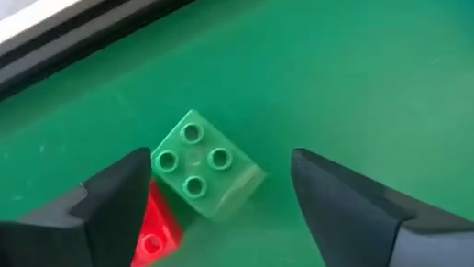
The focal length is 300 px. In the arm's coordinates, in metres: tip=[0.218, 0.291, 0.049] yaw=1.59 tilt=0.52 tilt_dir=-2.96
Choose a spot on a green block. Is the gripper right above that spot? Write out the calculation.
Green block: at (197, 163)
Going straight down, the gripper lands at: (223, 160)
Offset right in the image ≈ -0.012 m
Offset up in the image ≈ -0.002 m
Image right, in the arm's axes = (cos(yaw), sin(yaw)) = (cos(1.59), sin(1.59)) = (-0.019, 1.000)
Image up, in the arm's axes = (-sin(yaw), cos(yaw)) = (-1.000, -0.019)
Move = offset right × image right + offset up × image up = -0.012 × (-0.019, 1.000) + (-0.002) × (-1.000, -0.019) = (0.002, -0.012) m
Target = tip + move = (0.218, 0.291) + (0.002, -0.012) = (0.220, 0.279) m
Length of the move = √(0.002² + (-0.012)²) = 0.012 m
Lined up (within 0.02 m)? 0.012 < 0.02, so yes
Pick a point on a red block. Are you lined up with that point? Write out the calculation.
Red block: at (154, 233)
Going straight down, the gripper lands at: (223, 160)
Offset right in the image ≈ -0.031 m
Offset up in the image ≈ -0.032 m
Image right, in the arm's axes = (cos(yaw), sin(yaw)) = (cos(1.59), sin(1.59)) = (-0.019, 1.000)
Image up, in the arm's axes = (-sin(yaw), cos(yaw)) = (-1.000, -0.019)
Move = offset right × image right + offset up × image up = -0.031 × (-0.019, 1.000) + (-0.032) × (-1.000, -0.019) = (0.033, -0.030) m
Target = tip + move = (0.218, 0.291) + (0.033, -0.030) = (0.251, 0.261) m
Length of the move = √(0.033² + (-0.030)²) = 0.045 m
Lined up (within 0.02 m)? 0.045 ≥ 0.02, so no
